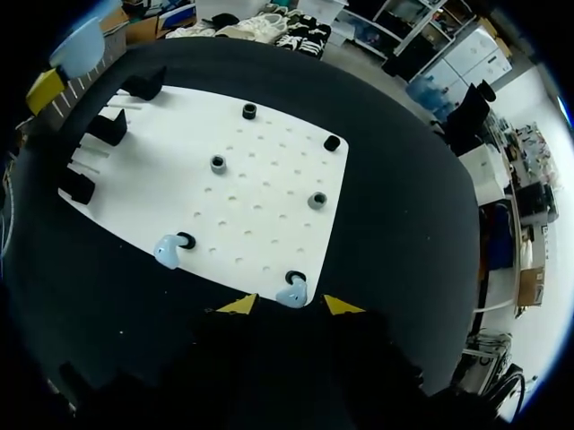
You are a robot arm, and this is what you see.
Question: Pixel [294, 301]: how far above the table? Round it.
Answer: roughly 4 centimetres

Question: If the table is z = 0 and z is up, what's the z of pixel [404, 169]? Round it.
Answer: roughly 0 centimetres

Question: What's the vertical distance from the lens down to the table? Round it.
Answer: roughly 14 centimetres

